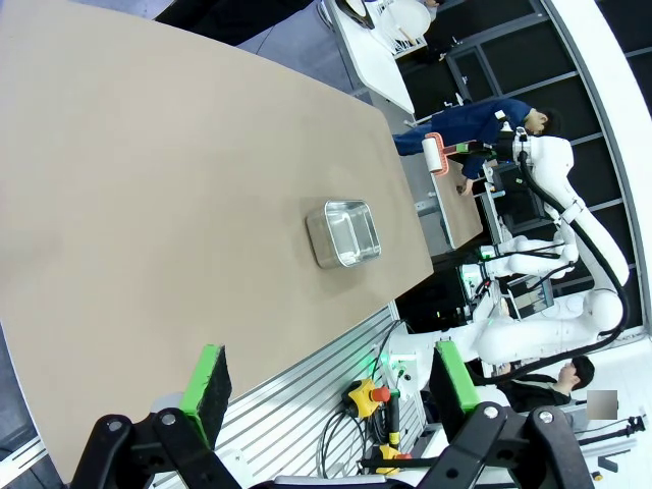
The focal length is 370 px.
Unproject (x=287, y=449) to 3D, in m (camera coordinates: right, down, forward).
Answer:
(-0.076, 0.410, 0.685)

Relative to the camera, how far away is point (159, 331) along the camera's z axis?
0.395 m

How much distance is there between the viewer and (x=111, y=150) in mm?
393

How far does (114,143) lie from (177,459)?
16.94 inches

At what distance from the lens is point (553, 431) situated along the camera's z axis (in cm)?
8.5

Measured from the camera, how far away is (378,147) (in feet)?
3.619

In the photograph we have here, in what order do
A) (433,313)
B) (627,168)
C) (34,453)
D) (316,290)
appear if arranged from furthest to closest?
1. (627,168)
2. (433,313)
3. (316,290)
4. (34,453)

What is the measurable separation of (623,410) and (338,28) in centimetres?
380.7

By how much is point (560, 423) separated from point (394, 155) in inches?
46.55

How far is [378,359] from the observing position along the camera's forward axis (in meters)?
1.065

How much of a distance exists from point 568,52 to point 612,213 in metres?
2.049

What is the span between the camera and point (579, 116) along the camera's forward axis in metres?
3.548

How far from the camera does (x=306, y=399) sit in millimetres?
776

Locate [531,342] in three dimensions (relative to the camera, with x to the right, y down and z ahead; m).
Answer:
(0.549, 0.245, 0.860)

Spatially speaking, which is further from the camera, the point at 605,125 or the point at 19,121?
the point at 605,125

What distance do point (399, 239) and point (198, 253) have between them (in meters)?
0.686

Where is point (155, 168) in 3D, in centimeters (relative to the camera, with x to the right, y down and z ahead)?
(-22.2, -10.7, 44.4)

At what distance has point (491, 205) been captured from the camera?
12.827 feet

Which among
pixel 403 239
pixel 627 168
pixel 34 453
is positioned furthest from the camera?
pixel 627 168

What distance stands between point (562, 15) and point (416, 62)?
7.371ft

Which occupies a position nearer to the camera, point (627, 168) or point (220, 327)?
point (220, 327)

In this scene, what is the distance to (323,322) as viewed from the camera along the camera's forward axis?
654 mm

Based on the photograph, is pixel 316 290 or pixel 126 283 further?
pixel 316 290
